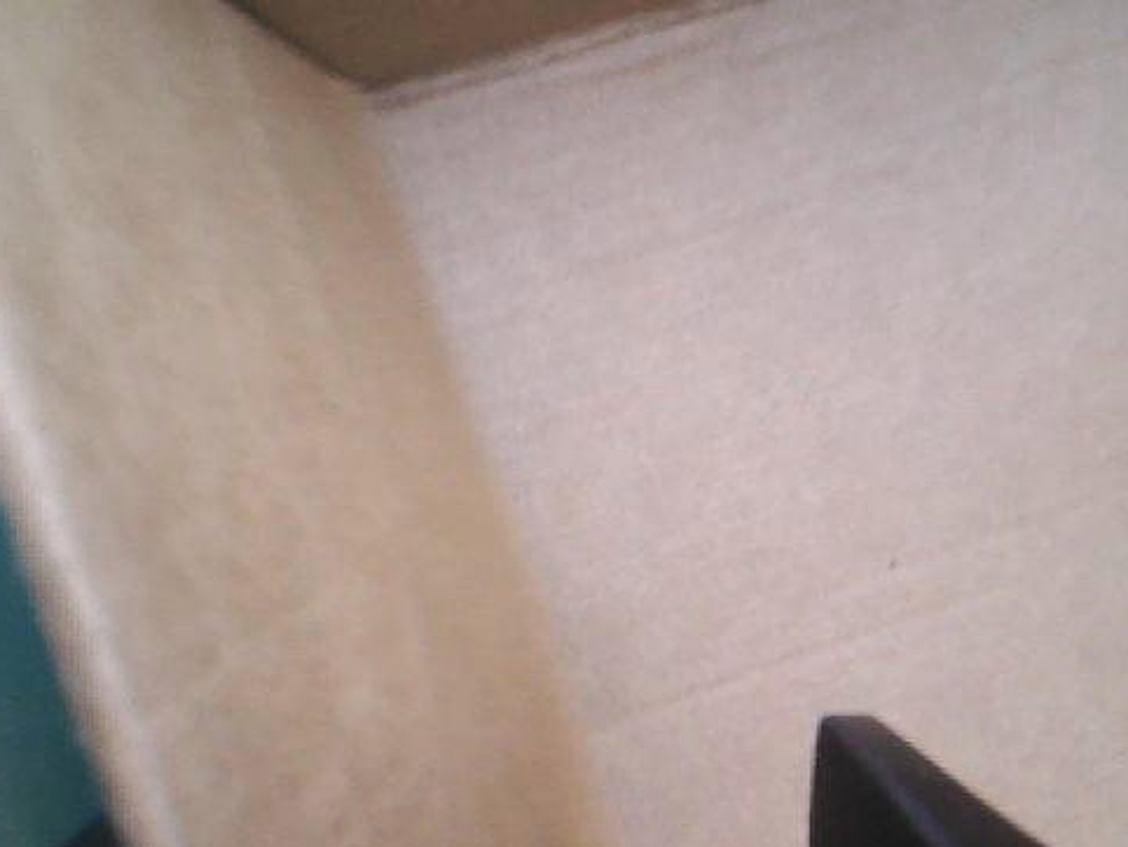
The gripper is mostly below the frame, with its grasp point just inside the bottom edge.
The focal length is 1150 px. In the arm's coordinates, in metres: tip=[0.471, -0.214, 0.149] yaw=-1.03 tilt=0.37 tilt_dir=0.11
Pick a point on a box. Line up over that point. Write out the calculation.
Box: pixel (513, 408)
Where the gripper would land: (462, 690)
Gap right in the image ≈ 0.010 m
Gap up in the image ≈ 0.045 m
Image right, in the arm's axes = (cos(yaw), sin(yaw)) = (cos(-1.03), sin(-1.03)) = (0.515, -0.857)
Image up, in the arm's axes = (-sin(yaw), cos(yaw)) = (0.857, 0.515)
Move = gap right × image right + gap up × image up = 0.010 × (0.515, -0.857) + 0.045 × (0.857, 0.515) = (0.044, 0.015) m
New position = tip + move = (0.471, -0.214) + (0.044, 0.015) = (0.515, -0.199) m
Length of the move = √(0.044² + 0.015²) = 0.046 m
Lined up already (within 0.02 m)? 0.046 ≥ 0.02, so no
